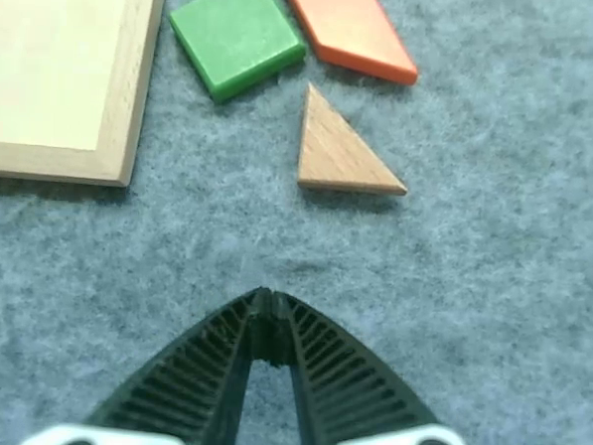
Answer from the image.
Q1. Not the pixel distance, the real one: how far is the spot at pixel (65, 260) from the spot at pixel (102, 199), in centimeters?
A1. 2.3

Q2. Which sits in front relative to the camera, the spot at pixel (230, 369) or the spot at pixel (137, 233)?
A2. spot at pixel (230, 369)

Q3. Estimate the depth separation of the spot at pixel (102, 199) relative to the spot at pixel (381, 426). [centimeters]
A3. 7.1

Q4. In this photo, does the spot at pixel (541, 389) lie less than 20 cm from the point the shot was taken from? (Y/N)
A4. Y.

Q5. please estimate depth for the spot at pixel (517, 426)
[centimeters]
A5. 13.6

Q6. what is distance of the spot at pixel (65, 260) to the camera
[centimeters]
A6. 14.8

Q7. What's the length of the vector from the spot at pixel (517, 426) to the spot at pixel (230, 369), in centimeters?
A7. 9.6

